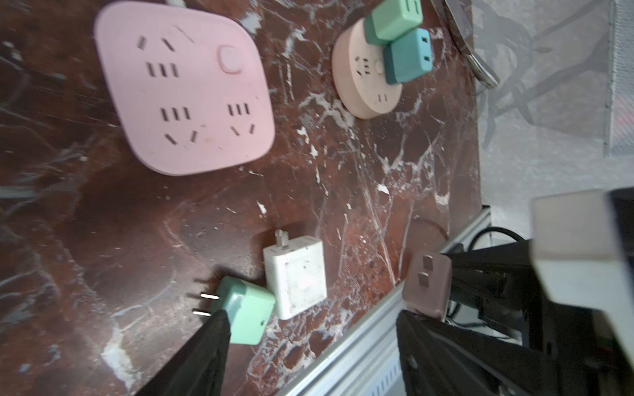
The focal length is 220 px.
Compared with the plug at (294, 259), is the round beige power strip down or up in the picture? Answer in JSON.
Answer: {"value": "up"}
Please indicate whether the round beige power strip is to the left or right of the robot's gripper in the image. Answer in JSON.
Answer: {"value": "right"}
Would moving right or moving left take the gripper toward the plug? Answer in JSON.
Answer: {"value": "left"}
